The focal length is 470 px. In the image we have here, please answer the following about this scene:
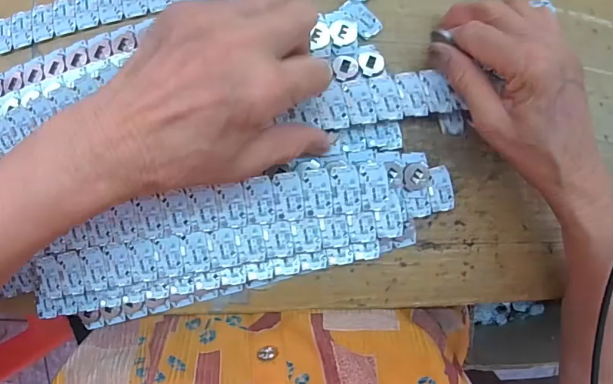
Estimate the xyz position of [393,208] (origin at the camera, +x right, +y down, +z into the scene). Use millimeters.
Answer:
(56, 10, 297)

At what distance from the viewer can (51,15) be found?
28.7 centimetres

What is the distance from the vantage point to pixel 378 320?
1.000 ft

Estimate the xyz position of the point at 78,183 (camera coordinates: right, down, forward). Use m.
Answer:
(-0.105, -0.006, 0.198)

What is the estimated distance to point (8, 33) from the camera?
284 millimetres

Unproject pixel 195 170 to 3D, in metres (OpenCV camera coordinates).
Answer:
(-0.052, -0.011, 0.216)

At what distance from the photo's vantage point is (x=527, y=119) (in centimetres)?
23.5

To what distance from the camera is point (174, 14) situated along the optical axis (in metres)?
0.21

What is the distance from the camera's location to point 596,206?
0.24 m

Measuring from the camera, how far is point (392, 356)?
0.28 meters

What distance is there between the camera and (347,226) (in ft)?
0.97

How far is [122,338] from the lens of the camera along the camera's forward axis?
29.7 cm
